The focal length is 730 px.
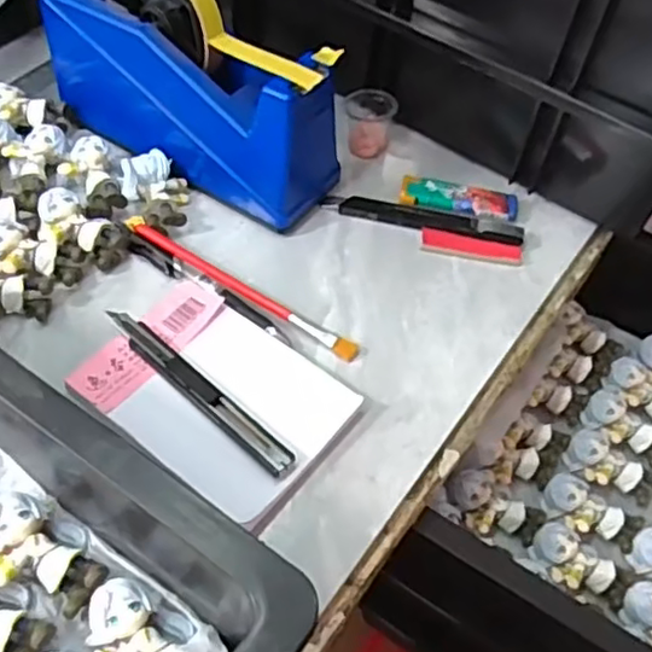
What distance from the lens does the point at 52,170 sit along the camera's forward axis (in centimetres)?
48.1

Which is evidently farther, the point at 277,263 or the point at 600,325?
the point at 600,325

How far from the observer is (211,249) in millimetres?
464

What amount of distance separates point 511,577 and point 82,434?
0.808ft

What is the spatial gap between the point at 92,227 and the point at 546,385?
342 mm

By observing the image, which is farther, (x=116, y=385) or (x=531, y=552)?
(x=531, y=552)

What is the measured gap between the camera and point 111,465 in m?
0.268

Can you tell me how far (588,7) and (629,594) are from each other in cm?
35.1

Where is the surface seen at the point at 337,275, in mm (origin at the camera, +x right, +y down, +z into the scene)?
(7, -32, 462)

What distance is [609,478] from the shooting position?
1.709 feet

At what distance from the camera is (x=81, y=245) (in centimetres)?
44.0

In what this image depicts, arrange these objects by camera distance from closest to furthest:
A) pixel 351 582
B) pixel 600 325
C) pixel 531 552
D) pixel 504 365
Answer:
pixel 351 582
pixel 504 365
pixel 531 552
pixel 600 325

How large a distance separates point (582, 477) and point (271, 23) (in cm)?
41.9

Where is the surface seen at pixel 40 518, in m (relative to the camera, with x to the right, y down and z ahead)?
(-0.128, 0.086, 0.321)

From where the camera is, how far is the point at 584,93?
1.461ft

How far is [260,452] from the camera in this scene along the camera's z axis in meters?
0.365

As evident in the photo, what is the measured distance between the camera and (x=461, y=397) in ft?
1.356

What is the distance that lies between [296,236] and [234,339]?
0.331 feet

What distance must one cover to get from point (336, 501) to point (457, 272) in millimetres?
178

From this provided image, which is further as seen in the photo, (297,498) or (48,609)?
(297,498)

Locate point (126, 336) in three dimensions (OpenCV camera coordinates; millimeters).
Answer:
(-111, 6, 400)

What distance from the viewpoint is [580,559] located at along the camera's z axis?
1.554ft

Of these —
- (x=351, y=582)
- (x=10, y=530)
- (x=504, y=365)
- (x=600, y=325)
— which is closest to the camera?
(x=10, y=530)
